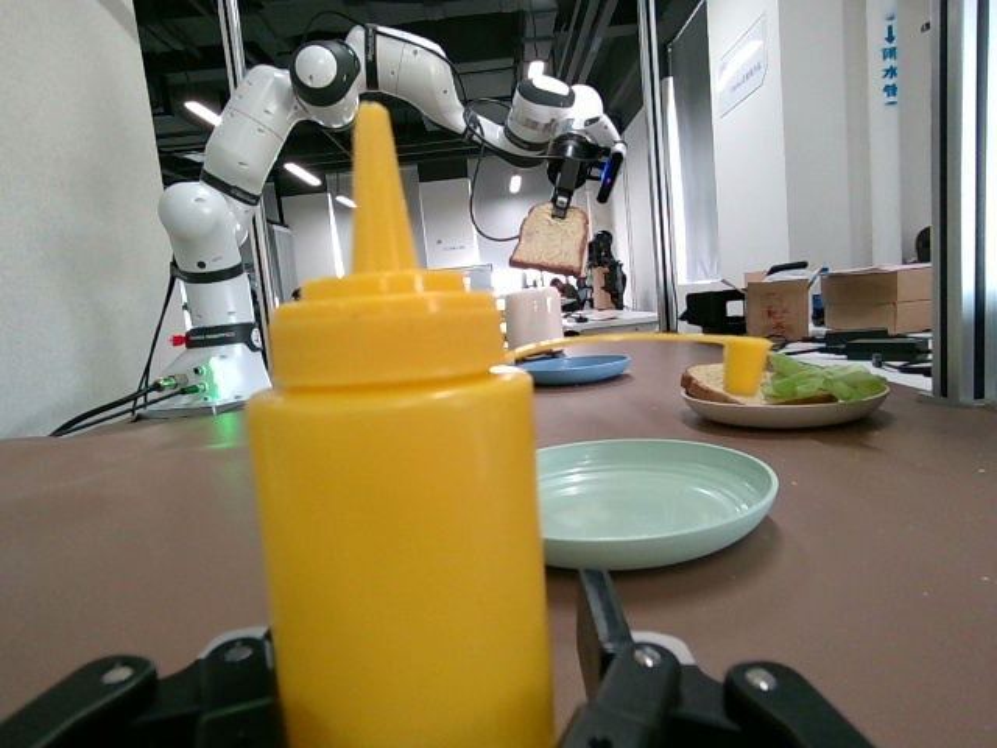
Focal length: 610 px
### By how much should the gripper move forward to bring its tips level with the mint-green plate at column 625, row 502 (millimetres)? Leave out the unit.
229

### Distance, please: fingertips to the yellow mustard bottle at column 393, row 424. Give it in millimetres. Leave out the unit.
101

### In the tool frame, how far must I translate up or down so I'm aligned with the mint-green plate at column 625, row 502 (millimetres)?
50 down

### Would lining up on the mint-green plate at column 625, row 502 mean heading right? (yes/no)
yes

